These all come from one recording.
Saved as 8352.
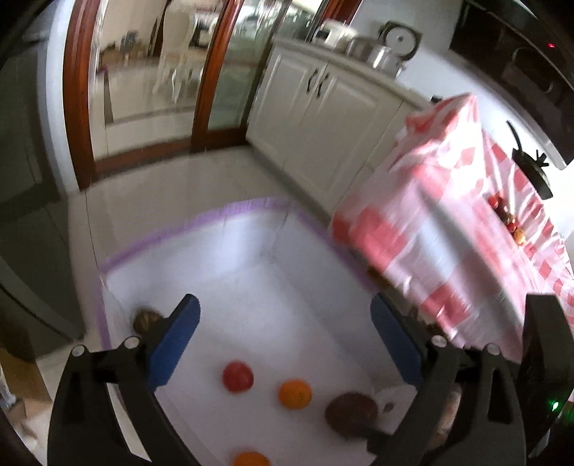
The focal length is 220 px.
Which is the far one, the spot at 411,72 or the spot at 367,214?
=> spot at 411,72
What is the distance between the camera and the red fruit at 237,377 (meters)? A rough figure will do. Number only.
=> 0.20
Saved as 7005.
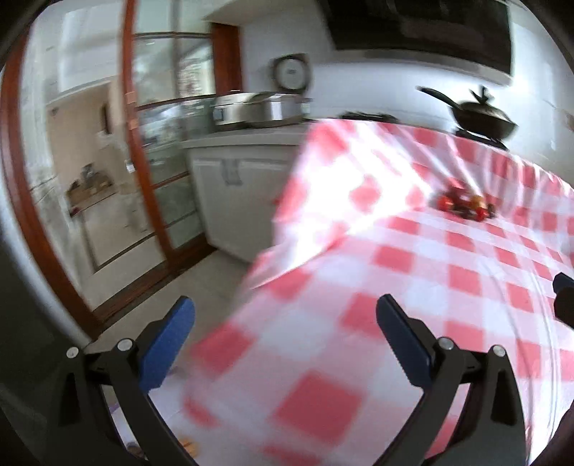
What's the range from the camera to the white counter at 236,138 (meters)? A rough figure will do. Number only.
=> 0.82
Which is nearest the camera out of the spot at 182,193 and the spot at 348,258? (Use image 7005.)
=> spot at 348,258
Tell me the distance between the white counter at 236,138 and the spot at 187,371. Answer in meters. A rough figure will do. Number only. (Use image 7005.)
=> 0.85
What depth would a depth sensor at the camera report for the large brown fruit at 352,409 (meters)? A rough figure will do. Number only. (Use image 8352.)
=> 0.19
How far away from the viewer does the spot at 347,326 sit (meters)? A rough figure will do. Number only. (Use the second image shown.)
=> 0.20
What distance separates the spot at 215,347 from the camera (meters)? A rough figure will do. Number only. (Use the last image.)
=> 0.19
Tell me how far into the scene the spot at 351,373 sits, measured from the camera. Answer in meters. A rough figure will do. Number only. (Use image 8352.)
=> 0.27
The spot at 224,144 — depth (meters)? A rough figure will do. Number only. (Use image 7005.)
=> 0.89
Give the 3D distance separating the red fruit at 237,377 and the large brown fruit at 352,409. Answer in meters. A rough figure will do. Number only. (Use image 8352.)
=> 0.14
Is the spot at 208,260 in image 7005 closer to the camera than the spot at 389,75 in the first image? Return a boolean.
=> false
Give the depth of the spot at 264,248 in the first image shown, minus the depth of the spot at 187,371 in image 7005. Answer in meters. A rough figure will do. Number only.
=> 0.17
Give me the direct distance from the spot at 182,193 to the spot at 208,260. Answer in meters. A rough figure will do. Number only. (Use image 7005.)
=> 0.50
